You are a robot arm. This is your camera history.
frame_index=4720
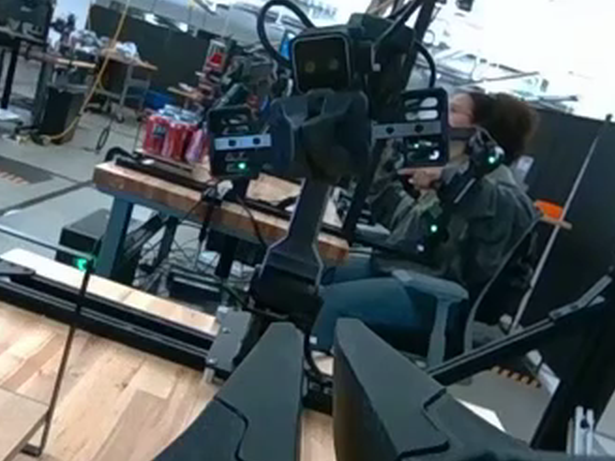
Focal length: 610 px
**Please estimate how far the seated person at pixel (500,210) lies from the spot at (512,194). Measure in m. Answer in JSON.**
{"answer_m": 0.07}

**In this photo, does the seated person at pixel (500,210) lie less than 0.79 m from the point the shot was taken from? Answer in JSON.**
{"answer": false}

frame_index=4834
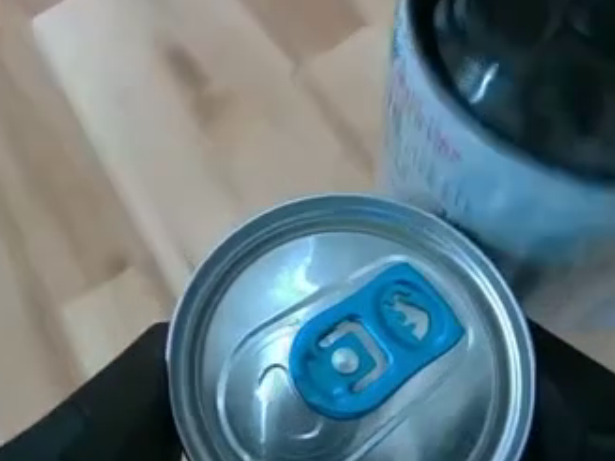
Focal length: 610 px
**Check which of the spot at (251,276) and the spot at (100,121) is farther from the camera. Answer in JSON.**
{"answer": "spot at (100,121)"}

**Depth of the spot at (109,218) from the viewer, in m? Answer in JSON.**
{"answer_m": 0.25}

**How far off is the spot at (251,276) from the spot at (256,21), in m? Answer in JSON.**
{"answer_m": 0.22}

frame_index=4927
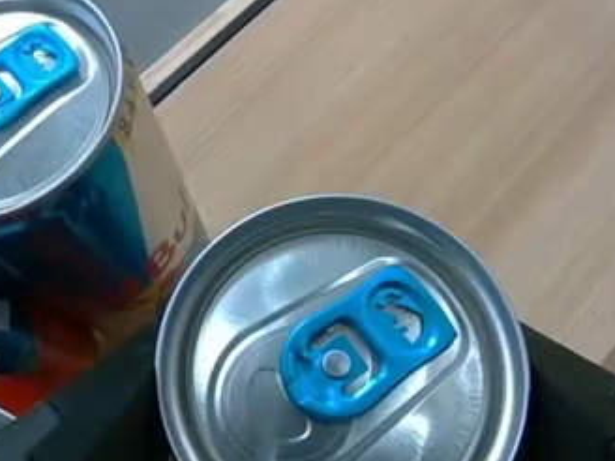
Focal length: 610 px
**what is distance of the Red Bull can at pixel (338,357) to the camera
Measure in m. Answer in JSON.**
{"answer_m": 0.08}

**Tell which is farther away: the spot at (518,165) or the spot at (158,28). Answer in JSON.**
{"answer": "spot at (158,28)"}

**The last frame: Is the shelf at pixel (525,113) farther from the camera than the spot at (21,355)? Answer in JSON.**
{"answer": true}

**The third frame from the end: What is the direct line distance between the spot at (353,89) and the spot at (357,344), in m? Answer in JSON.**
{"answer_m": 0.42}

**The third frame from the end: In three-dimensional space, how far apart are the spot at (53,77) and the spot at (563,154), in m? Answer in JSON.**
{"answer_m": 4.23}

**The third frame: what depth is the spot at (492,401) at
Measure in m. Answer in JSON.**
{"answer_m": 0.08}

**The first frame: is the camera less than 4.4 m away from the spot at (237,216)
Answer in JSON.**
{"answer": true}

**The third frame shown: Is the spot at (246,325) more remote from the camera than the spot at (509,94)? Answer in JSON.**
{"answer": false}

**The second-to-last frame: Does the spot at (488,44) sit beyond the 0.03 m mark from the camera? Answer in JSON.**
{"answer": true}

